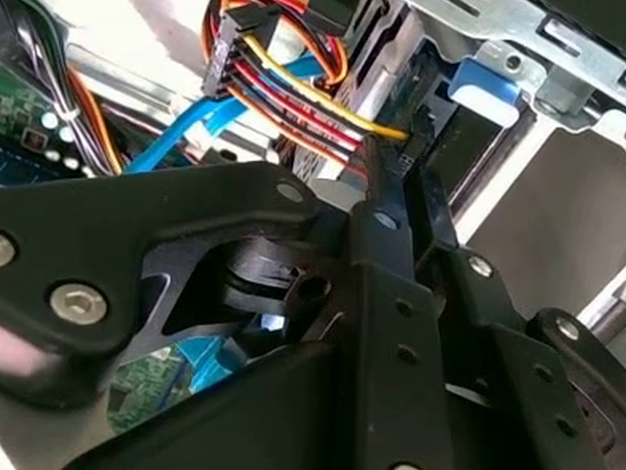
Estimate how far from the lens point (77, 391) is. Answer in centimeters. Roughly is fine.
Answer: 8 centimeters
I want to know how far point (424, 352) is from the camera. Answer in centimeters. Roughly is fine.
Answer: 9 centimeters
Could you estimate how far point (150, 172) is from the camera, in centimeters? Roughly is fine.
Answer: 10 centimeters
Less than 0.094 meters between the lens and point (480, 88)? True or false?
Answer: False
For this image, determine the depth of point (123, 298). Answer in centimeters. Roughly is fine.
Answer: 8 centimeters
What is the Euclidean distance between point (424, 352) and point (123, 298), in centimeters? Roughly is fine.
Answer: 4 centimeters
